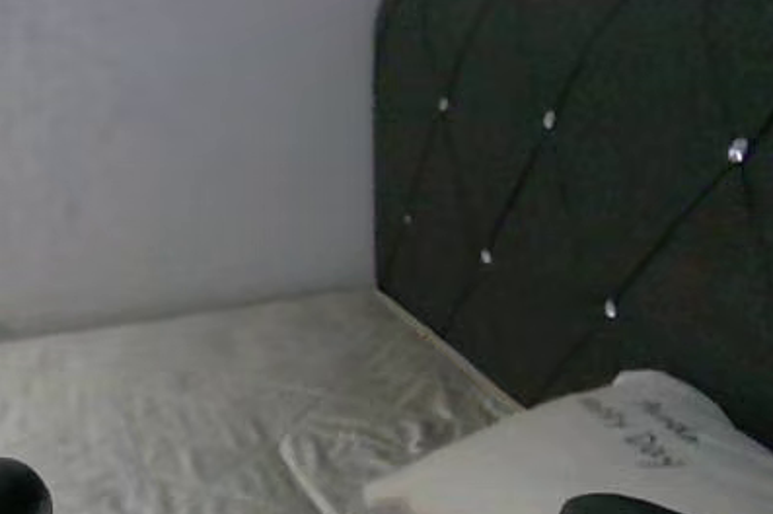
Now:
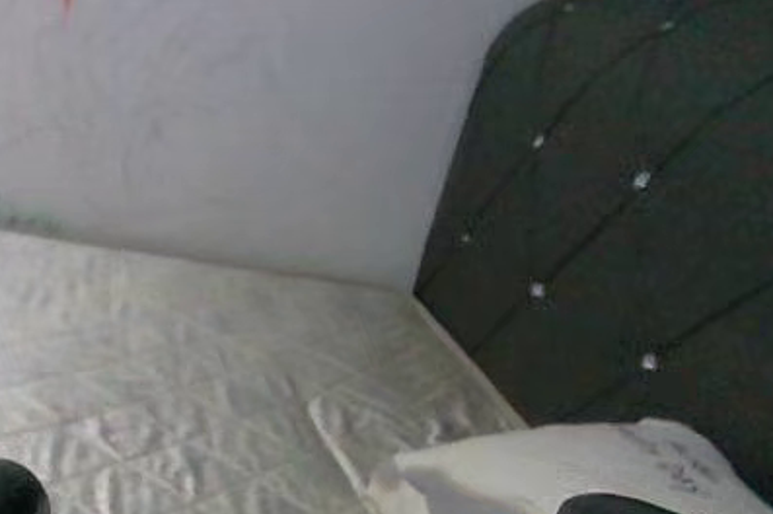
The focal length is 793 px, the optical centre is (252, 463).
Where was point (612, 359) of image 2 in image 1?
[574, 313]
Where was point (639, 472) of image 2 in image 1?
[605, 455]
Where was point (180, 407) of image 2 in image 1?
[143, 492]
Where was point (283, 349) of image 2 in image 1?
[246, 391]
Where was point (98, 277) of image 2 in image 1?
[52, 369]
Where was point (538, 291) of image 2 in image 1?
[487, 257]
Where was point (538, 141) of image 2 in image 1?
[443, 104]
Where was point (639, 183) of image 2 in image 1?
[546, 124]
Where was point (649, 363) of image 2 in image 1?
[610, 310]
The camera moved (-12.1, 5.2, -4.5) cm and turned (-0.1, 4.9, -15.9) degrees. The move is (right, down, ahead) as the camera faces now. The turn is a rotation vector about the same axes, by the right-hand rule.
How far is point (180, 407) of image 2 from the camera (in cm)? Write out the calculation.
In image 1: (143, 492)
Lens distortion: small
With the camera's turn undone = (143, 492) rotated by (0.1, -4.9, 15.9) degrees = (70, 450)
Disparity in x = 70 − 180 = -110 px
Pixels from centre = 70 − 252 = -182 px
Depth = (focal length × move right − pixels from centre × move ahead) / disparity = (793 × (-12.1) − (-182) × (-4.5)) / (-110) = (-9595.3 − 819) / (-110) = -10414.3 / (-110) = 94.7 cm
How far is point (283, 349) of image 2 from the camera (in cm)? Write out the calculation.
In image 1: (246, 391)
Lens distortion: small
With the camera's turn undone = (246, 391) rotated by (0.1, -4.9, 15.9) degrees = (199, 381)
Disparity in x = 199 − 283 = -84 px
Pixels from centre = 199 − 252 = -53 px
Depth = (focal length × move right − pixels from centre × move ahead) / disparity = (793 × (-12.1) − (-53) × (-4.5)) / (-84) = (-9595.3 − 238.5) / (-84) = -9833.8 / (-84) = 117.1 cm
